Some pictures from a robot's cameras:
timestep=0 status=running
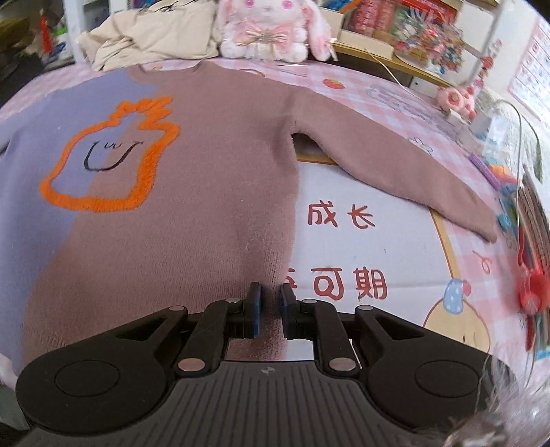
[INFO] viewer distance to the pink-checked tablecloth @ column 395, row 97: 0.390 m.
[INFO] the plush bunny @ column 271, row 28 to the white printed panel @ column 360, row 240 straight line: 0.376 m.
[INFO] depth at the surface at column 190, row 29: 0.350 m.
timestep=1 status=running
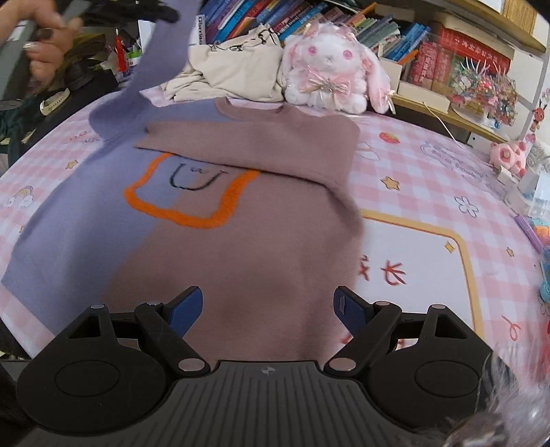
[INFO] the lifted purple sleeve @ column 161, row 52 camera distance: 0.202 m.
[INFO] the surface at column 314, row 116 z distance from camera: 0.374 m.
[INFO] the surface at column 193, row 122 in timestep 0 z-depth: 0.257 m.
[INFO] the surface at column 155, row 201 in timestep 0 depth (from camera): 0.198 m.
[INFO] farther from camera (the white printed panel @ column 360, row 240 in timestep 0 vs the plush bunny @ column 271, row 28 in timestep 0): The plush bunny.
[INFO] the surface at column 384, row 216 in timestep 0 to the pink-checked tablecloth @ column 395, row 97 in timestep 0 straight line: 0.318 m.
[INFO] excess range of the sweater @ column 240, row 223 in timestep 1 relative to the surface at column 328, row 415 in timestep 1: 0.197 m.
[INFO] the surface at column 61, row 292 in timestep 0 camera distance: 0.143 m.
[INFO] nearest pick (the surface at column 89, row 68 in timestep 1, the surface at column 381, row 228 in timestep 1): The surface at column 381, row 228 in timestep 1.
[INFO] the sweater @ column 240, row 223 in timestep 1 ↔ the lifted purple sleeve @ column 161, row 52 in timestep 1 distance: 0.200 m.
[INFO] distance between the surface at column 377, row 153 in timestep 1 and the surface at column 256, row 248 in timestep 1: 0.250 m.
